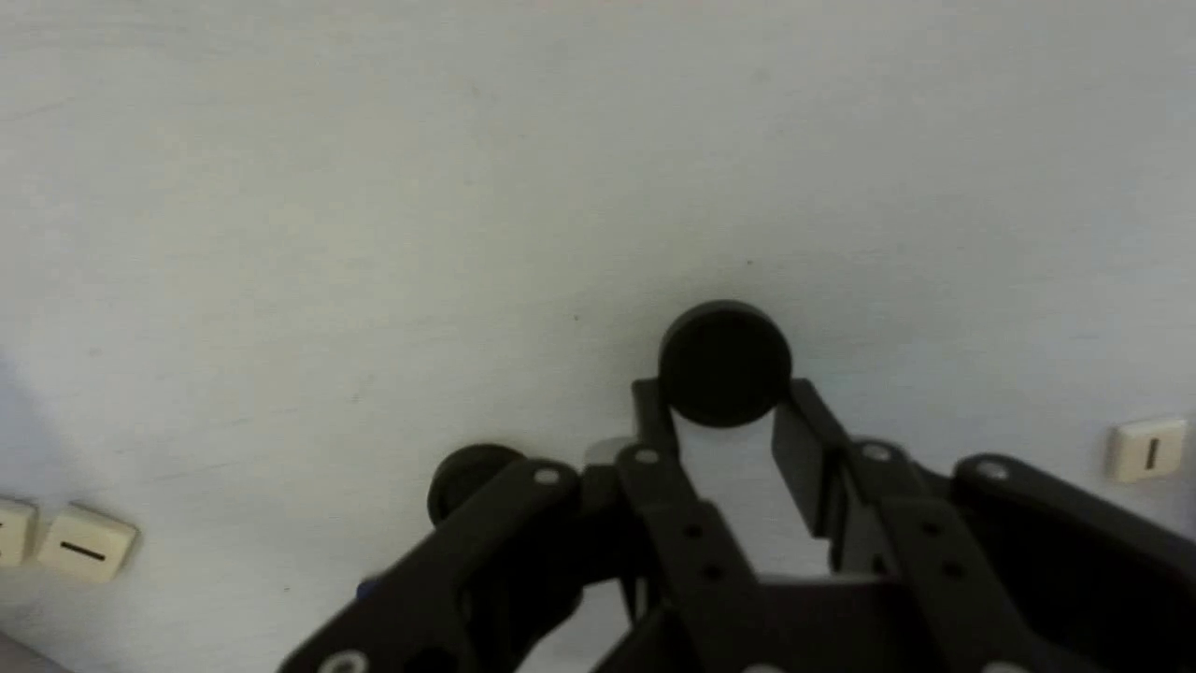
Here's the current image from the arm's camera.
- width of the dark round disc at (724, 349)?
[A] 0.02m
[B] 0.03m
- B
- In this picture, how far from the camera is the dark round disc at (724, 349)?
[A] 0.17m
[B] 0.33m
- A
